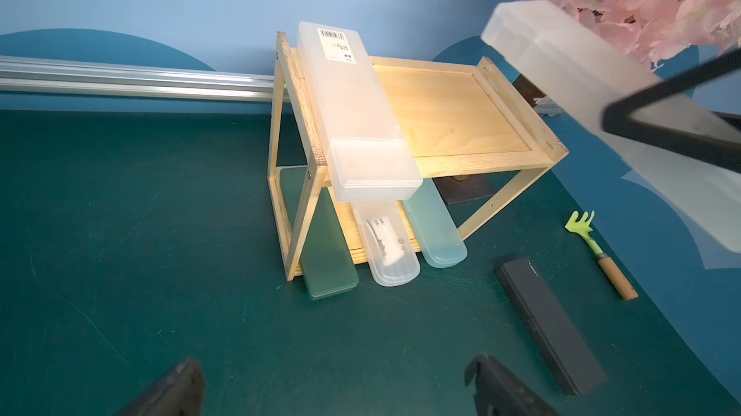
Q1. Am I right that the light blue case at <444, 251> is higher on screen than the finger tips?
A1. yes

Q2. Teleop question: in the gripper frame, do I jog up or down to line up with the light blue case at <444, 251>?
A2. down

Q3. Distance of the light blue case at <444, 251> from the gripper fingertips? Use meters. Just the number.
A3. 0.368

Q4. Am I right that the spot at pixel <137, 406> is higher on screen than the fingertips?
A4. no

